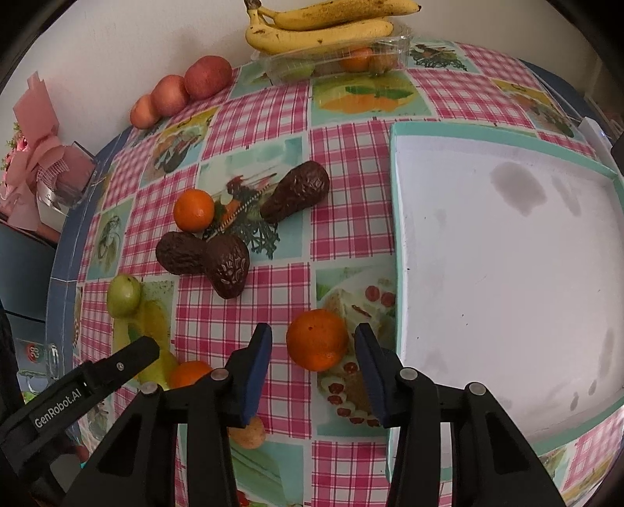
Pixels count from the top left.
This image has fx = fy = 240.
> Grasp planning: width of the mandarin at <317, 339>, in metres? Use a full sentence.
The true width of the mandarin at <317, 339> is 0.035 m.
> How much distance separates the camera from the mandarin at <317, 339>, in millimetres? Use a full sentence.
In this image, the depth of the mandarin at <317, 339> is roughly 121 mm.
